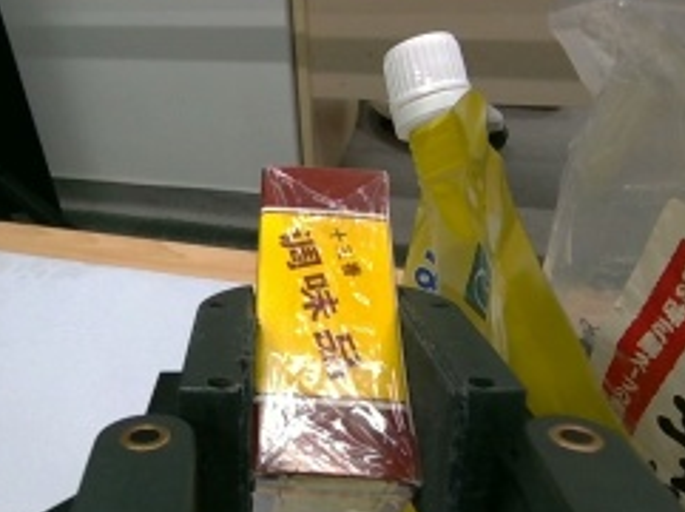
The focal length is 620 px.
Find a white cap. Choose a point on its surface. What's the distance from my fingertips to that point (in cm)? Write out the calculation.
Where the fingertips would meet: pixel (317, 334), depth ~ 11.2 cm
White cap: pixel (422, 64), depth ~ 14.7 cm
Forward = object depth - fingertip depth = 14.7 - 11.2 = 3.5 cm
Right of the fingertips ~ 2.8 cm
Down from the fingertips ~ -6.3 cm
Distance = sqrt(forward**2 + right**2 + down**2) = sqrt(3.5**2 + 2.8**2 + (-6.3)**2) = 7.7 cm
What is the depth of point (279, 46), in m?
1.318
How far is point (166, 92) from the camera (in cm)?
145.4
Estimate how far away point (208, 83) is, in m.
1.411
